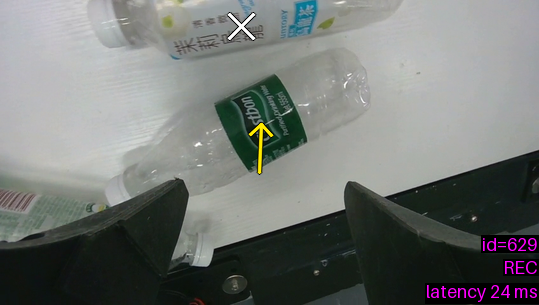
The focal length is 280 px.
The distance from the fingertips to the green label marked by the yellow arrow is 6.7 centimeters.
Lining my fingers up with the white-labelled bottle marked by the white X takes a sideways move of 1.7 centimeters to the left.
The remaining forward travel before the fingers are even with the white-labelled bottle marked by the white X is 9.4 centimeters.
